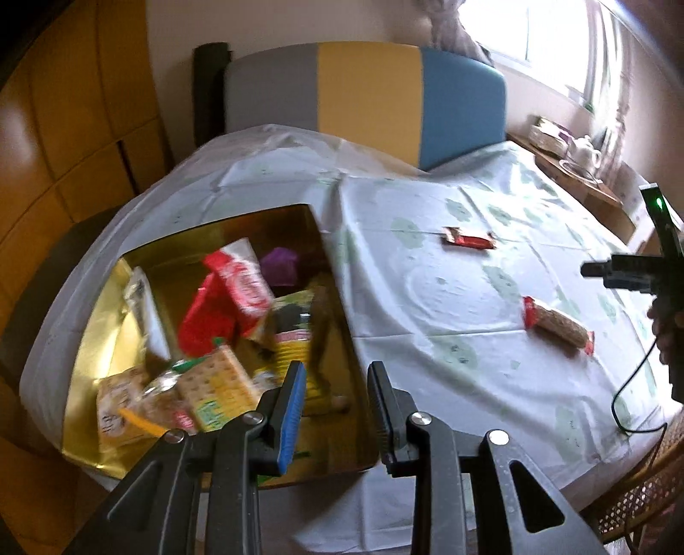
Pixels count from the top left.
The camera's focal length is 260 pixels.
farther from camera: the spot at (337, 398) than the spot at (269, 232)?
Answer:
no
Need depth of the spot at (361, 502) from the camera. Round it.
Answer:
6in
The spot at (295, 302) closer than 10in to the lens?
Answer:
yes
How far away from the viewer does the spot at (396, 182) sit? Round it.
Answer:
17in
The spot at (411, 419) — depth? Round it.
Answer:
3in
